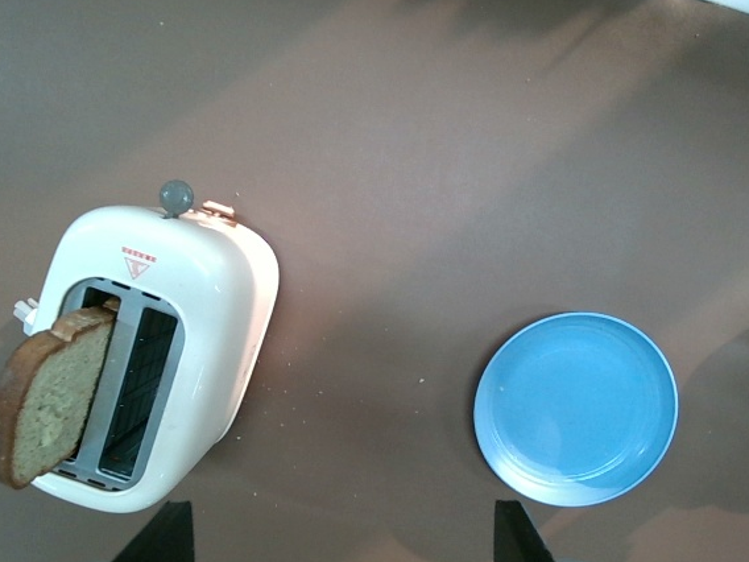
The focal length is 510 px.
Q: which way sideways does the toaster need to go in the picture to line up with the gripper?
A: right
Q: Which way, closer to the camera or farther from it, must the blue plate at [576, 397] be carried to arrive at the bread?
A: closer
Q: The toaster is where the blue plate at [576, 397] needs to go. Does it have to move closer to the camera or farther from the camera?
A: closer
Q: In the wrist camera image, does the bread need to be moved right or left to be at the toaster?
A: right
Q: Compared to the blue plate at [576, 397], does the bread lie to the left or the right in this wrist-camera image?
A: left
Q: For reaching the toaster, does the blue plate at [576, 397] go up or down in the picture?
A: up
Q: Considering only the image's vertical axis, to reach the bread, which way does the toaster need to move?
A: down
